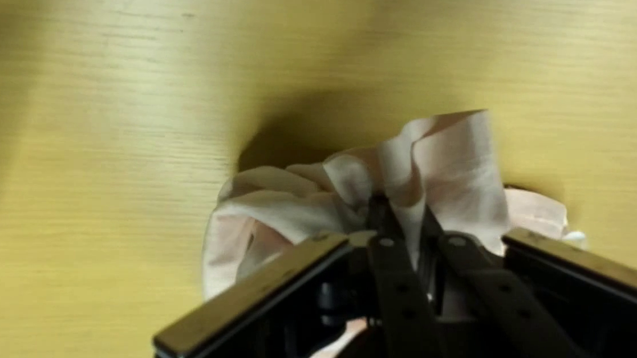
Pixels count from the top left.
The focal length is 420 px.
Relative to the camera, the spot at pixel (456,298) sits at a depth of 11.4 centimetres.
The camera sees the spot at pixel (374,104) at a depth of 26.2 centimetres.
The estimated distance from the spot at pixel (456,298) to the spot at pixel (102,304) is 31.6 centimetres.
